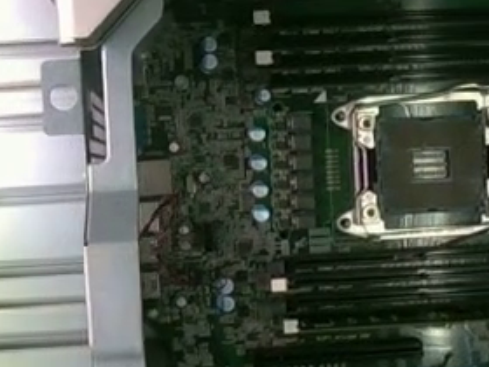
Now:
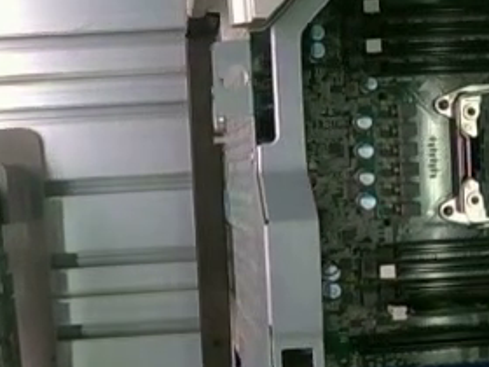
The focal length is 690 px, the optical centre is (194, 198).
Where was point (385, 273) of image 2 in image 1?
[275, 286]
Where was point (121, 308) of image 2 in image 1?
[21, 320]
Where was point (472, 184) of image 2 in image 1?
[369, 196]
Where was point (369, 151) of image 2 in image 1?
[262, 163]
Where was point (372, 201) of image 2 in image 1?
[266, 214]
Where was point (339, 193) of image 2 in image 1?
[235, 205]
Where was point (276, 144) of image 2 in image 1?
[107, 164]
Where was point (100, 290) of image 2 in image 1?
[1, 302]
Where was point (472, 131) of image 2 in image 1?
[368, 143]
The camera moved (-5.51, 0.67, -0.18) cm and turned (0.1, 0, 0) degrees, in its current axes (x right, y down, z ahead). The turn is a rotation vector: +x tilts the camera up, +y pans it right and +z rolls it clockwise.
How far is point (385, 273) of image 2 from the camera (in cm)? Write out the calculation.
Same point in image 1: (275, 286)
Lens distortion: small
Corrected for the turn = (275, 286) rotated by (-0.1, 0, 0) degrees = (275, 287)
Parallax in x = 275 - 385 = -110 px
Pixels from centre = 275 - 194 = 81 px
Depth = (focal length * move right - pixels from centre * move ahead) / parallax = (690 * (-5.51) - 81 * (-0.18)) / (-110) = (-3801.9 - (-14.58)) / (-110) = -3787.32 / (-110) = 34.4 cm
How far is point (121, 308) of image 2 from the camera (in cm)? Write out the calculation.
Same point in image 1: (21, 320)
Lens distortion: small
Corrected for the turn = (21, 320) rotated by (-0.1, 0, 0) degrees = (21, 321)
Parallax in x = 21 - 121 = -100 px
Pixels from centre = 21 - 194 = -173 px
Depth = (focal length * move right - pixels from centre * move ahead) / parallax = (690 * (-5.51) - (-173) * (-0.18)) / (-100) = (-3801.9 - 31.14) / (-100) = -3833.04 / (-100) = 38.3 cm
